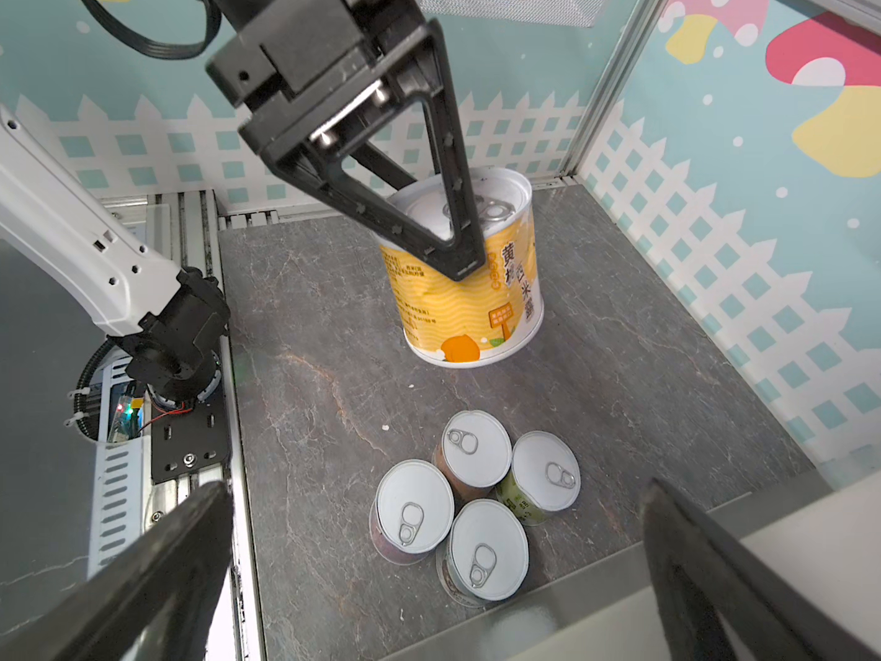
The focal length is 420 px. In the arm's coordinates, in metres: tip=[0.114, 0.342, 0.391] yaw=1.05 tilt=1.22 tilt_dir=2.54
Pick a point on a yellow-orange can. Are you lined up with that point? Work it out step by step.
Yellow-orange can: at (472, 321)
Where the gripper would land if lowered vertically: (343, 641)
Error right in the picture ≈ 0.025 m
Error up in the picture ≈ 0.080 m
Picture right, in the arm's axes = (cos(yaw), sin(yaw)) = (cos(1.05), sin(1.05)) = (0.498, 0.867)
Picture up, in the arm's axes = (-sin(yaw), cos(yaw)) = (-0.867, 0.498)
Move = error right × picture right + error up × picture up = 0.025 × (0.498, 0.867) + 0.080 × (-0.867, 0.498) = (-0.057, 0.062) m
Target = tip + move = (0.114, 0.342) + (-0.057, 0.062) = (0.057, 0.404) m
Length of the move = √((-0.057)² + 0.062²) = 0.084 m
Lined up (within 0.02 m)? 0.084 ≥ 0.02, so no
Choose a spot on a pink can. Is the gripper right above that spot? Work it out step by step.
Pink can: at (414, 499)
Where the gripper would land if lowered vertically: (343, 641)
Error right in the picture ≈ 0.050 m
Error up in the picture ≈ 0.094 m
Picture right, in the arm's axes = (cos(yaw), sin(yaw)) = (cos(1.05), sin(1.05)) = (0.498, 0.867)
Picture up, in the arm's axes = (-sin(yaw), cos(yaw)) = (-0.867, 0.498)
Move = error right × picture right + error up × picture up = 0.050 × (0.498, 0.867) + 0.094 × (-0.867, 0.498) = (-0.057, 0.090) m
Target = tip + move = (0.114, 0.342) + (-0.057, 0.090) = (0.057, 0.432) m
Length of the move = √((-0.057)² + 0.090²) = 0.107 m
Lined up (within 0.02 m)? 0.107 ≥ 0.02, so no
